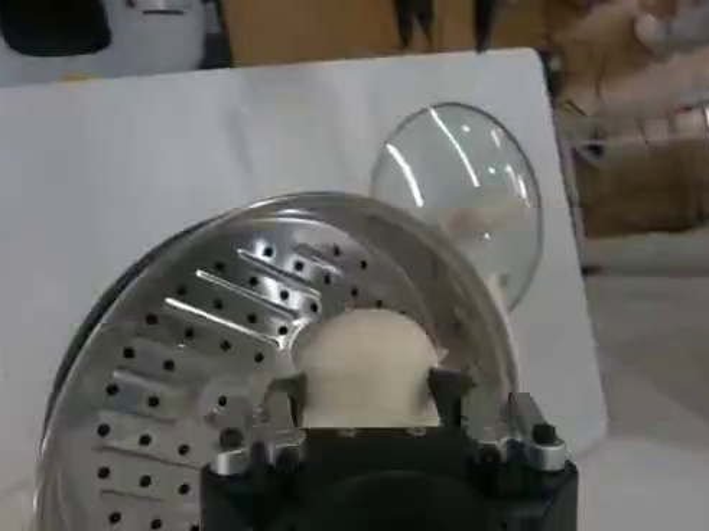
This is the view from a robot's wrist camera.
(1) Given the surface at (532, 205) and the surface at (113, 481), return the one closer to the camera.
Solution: the surface at (113, 481)
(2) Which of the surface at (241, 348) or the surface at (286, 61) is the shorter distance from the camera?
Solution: the surface at (241, 348)
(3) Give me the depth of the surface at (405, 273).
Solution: 38.1 centimetres
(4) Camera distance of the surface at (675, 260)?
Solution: 121.3 centimetres
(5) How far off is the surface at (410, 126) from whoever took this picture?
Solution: 57.7 centimetres
